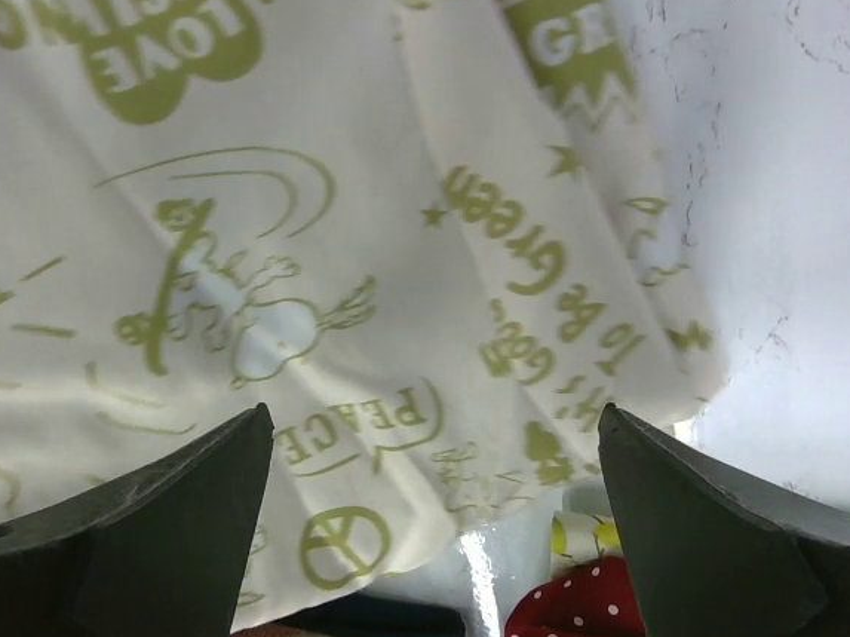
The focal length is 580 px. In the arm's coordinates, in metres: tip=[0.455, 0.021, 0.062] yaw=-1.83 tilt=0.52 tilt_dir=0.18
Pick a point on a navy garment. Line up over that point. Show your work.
Navy garment: pixel (425, 633)
Spot straight below the gripper: (465, 354)
Offset right in the picture: about -0.014 m
Offset up in the picture: about -0.125 m
Picture right, in the arm's axes = (cos(yaw), sin(yaw)) = (cos(-1.83), sin(-1.83)) = (-0.256, -0.967)
Picture up, in the arm's axes = (-sin(yaw), cos(yaw)) = (0.967, -0.256)
Move = offset right * picture right + offset up * picture up = -0.014 * (-0.256, -0.967) + (-0.125) * (0.967, -0.256) = (-0.117, 0.046) m
Goal = tip + move = (0.455, 0.021) + (-0.117, 0.046) = (0.338, 0.067) m
Length of the move = sqrt((-0.117)^2 + 0.046^2) = 0.126 m
Lined up before the move (within 0.02 m)? 0.126 >= 0.02, so no
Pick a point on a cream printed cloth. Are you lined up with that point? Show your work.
Cream printed cloth: pixel (370, 210)
Spot straight below the gripper: (465, 354)
Offset right in the picture: about -0.029 m
Offset up in the picture: about 0.046 m
Picture right, in the arm's axes = (cos(yaw), sin(yaw)) = (cos(-1.83), sin(-1.83)) = (-0.256, -0.967)
Picture up, in the arm's axes = (-sin(yaw), cos(yaw)) = (0.967, -0.256)
Move = offset right * picture right + offset up * picture up = -0.029 * (-0.256, -0.967) + 0.046 * (0.967, -0.256) = (0.052, 0.016) m
Goal = tip + move = (0.455, 0.021) + (0.052, 0.016) = (0.507, 0.037) m
Length of the move = sqrt(0.052^2 + 0.016^2) = 0.054 m
Lined up (within 0.02 m)? 0.054 >= 0.02, so no
